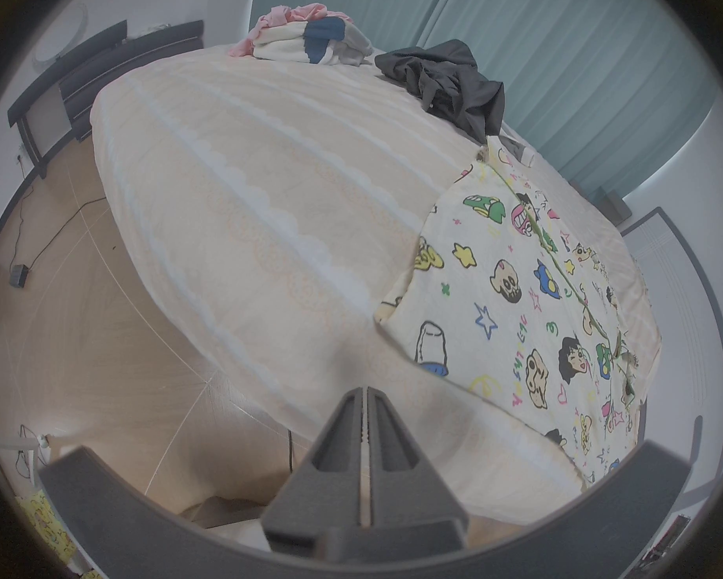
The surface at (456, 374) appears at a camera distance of 11.4 cm.
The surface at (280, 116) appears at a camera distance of 16.6 cm.
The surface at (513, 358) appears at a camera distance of 13.1 cm.
